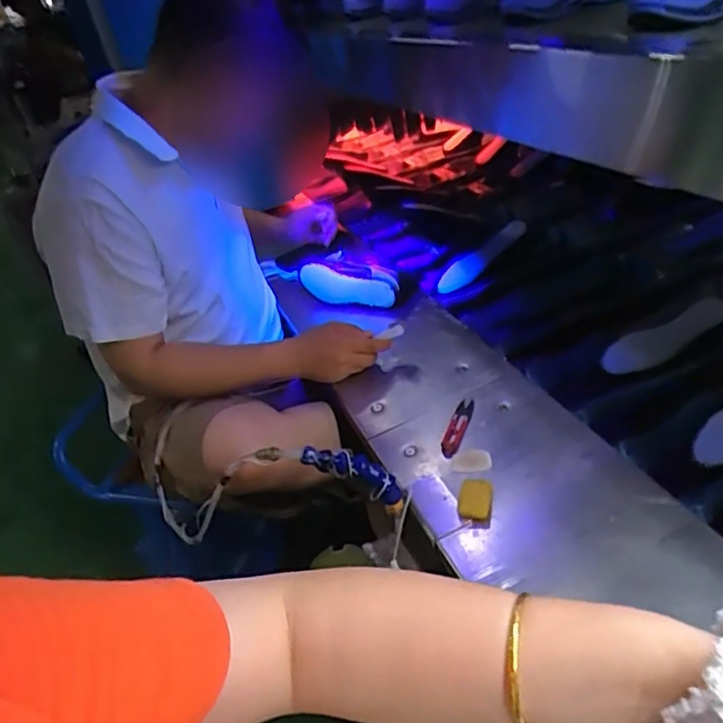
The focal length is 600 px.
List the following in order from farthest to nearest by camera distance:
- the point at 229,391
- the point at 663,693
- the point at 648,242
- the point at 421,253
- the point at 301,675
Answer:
the point at 421,253 > the point at 648,242 > the point at 229,391 > the point at 301,675 > the point at 663,693

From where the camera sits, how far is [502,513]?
2.186 ft

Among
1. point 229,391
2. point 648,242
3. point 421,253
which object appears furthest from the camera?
point 421,253

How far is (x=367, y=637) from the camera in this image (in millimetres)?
304

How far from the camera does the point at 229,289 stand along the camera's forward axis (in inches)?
39.69

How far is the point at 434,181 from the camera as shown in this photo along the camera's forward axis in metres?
1.738

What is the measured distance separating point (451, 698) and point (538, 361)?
74.8cm

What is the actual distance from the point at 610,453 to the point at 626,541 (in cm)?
12.2

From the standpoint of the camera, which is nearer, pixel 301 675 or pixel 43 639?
pixel 43 639

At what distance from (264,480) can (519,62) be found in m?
0.615

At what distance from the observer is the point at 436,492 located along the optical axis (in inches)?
27.21

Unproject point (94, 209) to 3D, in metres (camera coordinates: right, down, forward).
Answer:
(-0.384, -0.218, 0.857)

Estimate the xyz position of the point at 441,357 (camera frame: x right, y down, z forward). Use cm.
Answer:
(12.2, -0.6, 91.4)

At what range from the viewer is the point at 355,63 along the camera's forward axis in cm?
101.0

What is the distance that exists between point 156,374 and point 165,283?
0.147 m

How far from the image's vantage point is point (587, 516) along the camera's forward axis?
2.084ft

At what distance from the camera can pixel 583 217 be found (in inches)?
49.34

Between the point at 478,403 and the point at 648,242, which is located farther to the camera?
the point at 648,242

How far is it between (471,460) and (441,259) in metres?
0.597

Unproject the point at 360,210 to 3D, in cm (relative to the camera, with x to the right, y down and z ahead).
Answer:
(-0.4, -41.6, 164.5)

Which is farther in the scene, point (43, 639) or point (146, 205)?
point (146, 205)

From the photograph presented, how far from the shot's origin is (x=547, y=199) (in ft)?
4.552

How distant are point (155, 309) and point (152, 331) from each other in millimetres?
33
